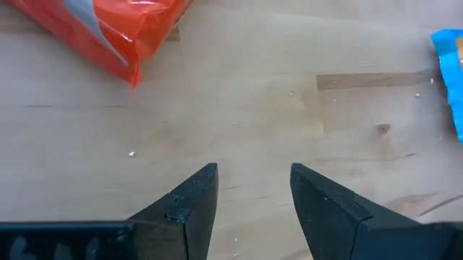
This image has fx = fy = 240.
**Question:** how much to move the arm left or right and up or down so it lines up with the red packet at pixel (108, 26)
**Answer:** Left by 2.3 in and up by 2.5 in

